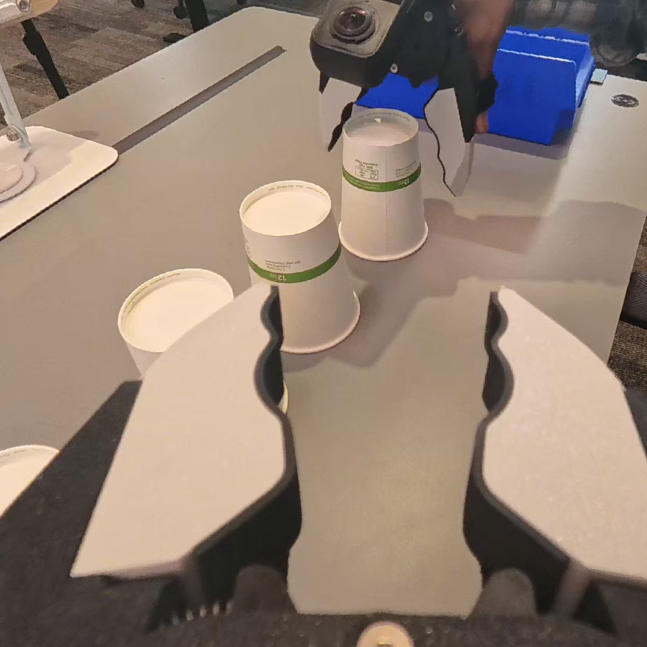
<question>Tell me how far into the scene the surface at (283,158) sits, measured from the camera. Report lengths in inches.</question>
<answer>about 22.9 in</answer>
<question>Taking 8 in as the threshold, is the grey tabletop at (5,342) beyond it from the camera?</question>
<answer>yes</answer>
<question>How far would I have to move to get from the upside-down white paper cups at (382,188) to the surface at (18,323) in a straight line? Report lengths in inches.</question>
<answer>about 12.9 in</answer>
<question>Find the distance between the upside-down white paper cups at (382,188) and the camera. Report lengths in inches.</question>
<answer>about 15.7 in</answer>
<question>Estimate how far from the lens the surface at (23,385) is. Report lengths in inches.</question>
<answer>about 15.8 in</answer>
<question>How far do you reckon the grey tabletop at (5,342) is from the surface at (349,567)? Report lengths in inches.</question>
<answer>about 13.2 in</answer>
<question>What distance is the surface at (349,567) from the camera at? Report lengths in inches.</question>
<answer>about 11.2 in</answer>
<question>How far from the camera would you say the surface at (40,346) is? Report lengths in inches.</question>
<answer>about 16.8 in</answer>
